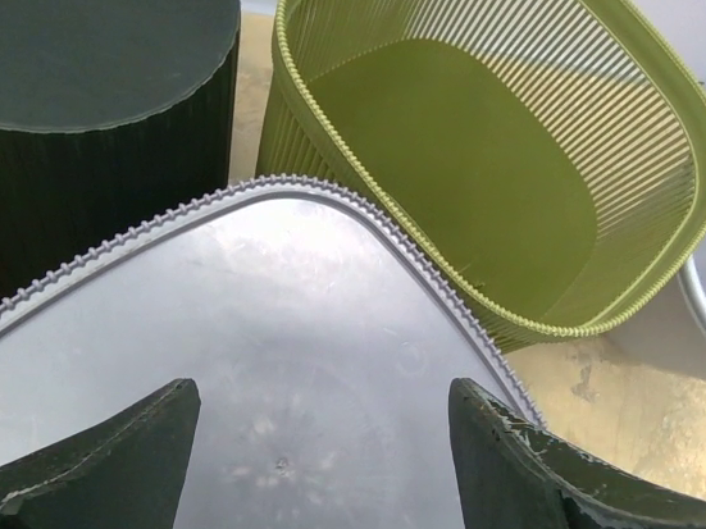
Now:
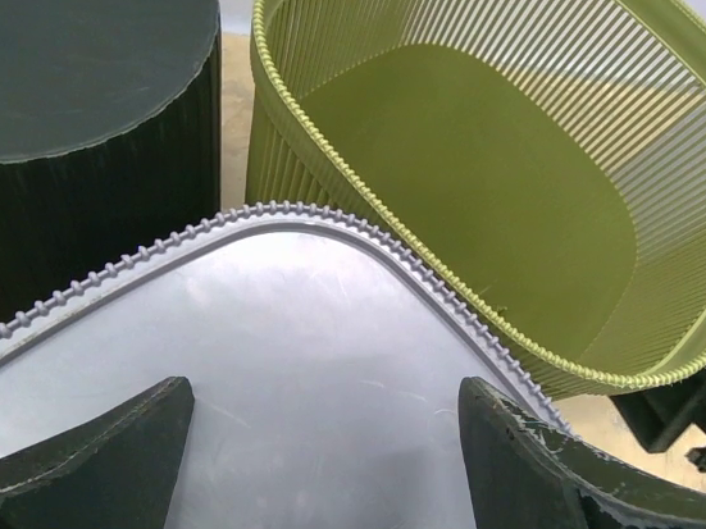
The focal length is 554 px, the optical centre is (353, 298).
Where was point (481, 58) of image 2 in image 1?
[470, 52]
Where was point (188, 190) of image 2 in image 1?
[206, 160]
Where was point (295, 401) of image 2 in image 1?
[295, 329]
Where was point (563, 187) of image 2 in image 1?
[535, 170]
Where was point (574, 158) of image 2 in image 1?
[544, 142]
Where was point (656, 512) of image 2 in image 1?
on the gripper
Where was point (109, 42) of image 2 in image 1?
[148, 33]
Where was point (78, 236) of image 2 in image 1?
[116, 194]
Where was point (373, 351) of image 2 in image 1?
[356, 295]
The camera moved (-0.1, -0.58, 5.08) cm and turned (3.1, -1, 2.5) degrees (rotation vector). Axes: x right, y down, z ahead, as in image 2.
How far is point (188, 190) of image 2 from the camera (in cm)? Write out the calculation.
In image 1: (206, 160)
Lens distortion: small
Corrected for the turn = (206, 160) rotated by (-3.1, 1, -2.5) degrees = (213, 198)
Disparity in x = 213 - 188 = 25 px
Pixels from centre = 213 - 353 = -140 px
Depth = (focal length * move right - pixels from centre * move ahead) / disparity = (554 * (-0.1) - (-140) * 5.08) / 25 = (-55.4 - (-711.2)) / 25 = 655.8 / 25 = 26.2 cm
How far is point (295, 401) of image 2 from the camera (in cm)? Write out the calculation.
In image 1: (295, 329)
Lens distortion: small
Corrected for the turn = (295, 329) rotated by (-3.1, 1, -2.5) degrees = (307, 361)
Disparity in y = 361 - 401 = -40 px
Pixels from centre = 361 - 298 = 63 px
Depth = (focal length * move down - pixels from centre * move ahead) / disparity = (554 * (-0.58) - 63 * 5.08) / (-40) = (-321.32 - 320.04) / (-40) = -641.36 / (-40) = 16.0 cm
